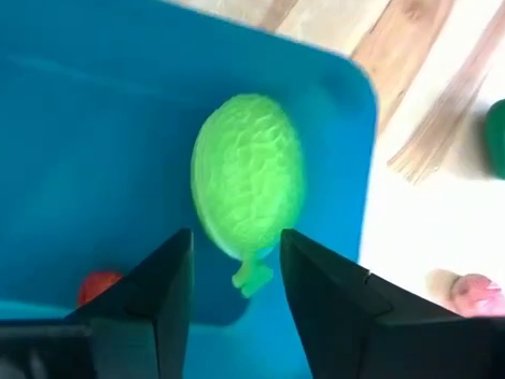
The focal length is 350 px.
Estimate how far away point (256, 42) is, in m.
0.123
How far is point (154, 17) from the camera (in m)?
0.118
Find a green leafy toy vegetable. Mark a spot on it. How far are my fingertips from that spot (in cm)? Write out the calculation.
Where the fingertips would meet: at (245, 244), depth: about 10.9 cm
Green leafy toy vegetable: at (249, 185), depth: about 13.4 cm
Forward = object depth - fingertip depth = 13.4 - 10.9 = 2.5 cm
Right of the fingertips: about 0.4 cm
Down from the fingertips: about -1.8 cm
Straight-line distance = sqrt(forward^2 + right^2 + down^2) = sqrt(2.5^2 + 0.4^2 + (-1.8)^2) = 3.1 cm
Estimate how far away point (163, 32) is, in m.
0.126
